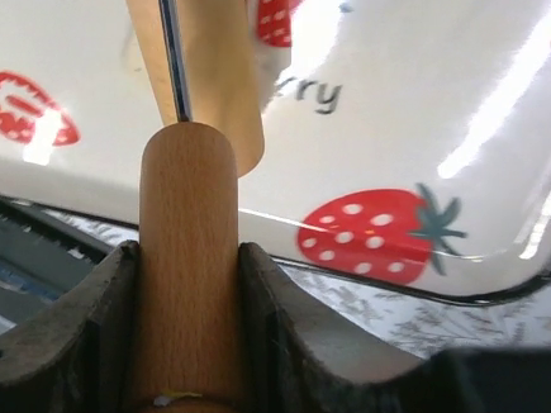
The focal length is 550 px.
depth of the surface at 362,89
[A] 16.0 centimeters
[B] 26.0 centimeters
B
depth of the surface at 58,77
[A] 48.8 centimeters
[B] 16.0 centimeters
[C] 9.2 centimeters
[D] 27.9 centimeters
D
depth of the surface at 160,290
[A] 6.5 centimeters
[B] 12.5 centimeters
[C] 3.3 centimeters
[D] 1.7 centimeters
B
